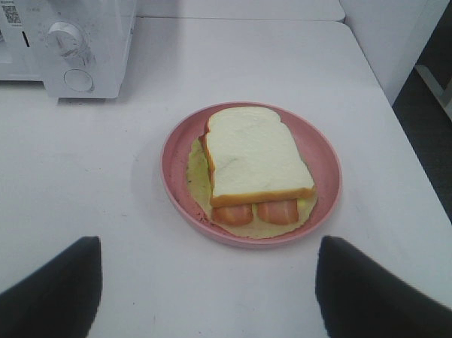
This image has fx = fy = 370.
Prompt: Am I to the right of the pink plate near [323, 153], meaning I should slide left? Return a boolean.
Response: false

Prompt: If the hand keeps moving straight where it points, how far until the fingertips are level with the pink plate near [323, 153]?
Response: Approximately 0.325 meters.

